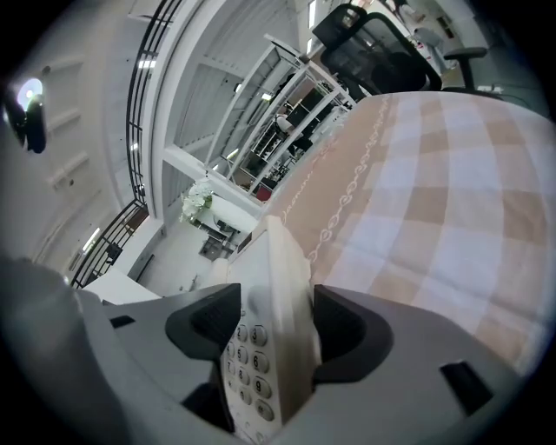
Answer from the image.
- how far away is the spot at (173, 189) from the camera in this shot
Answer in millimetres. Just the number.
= 3176
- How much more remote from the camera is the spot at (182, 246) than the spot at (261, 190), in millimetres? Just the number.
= 1662
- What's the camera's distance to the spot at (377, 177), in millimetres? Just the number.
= 116
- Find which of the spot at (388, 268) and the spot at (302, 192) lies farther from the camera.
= spot at (302, 192)
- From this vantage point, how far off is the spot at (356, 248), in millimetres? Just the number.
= 102
